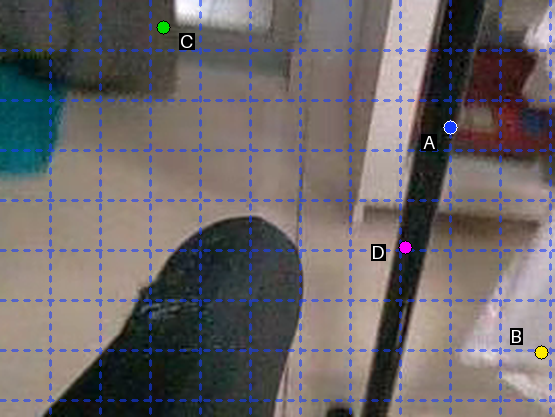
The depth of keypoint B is 66 centimetres.
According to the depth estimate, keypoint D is 54 centimetres from the camera.
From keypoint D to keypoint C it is 82 centimetres.
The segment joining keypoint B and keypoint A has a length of 27 centimetres.
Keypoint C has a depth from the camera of 126 centimetres.
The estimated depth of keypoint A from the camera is 48 centimetres.
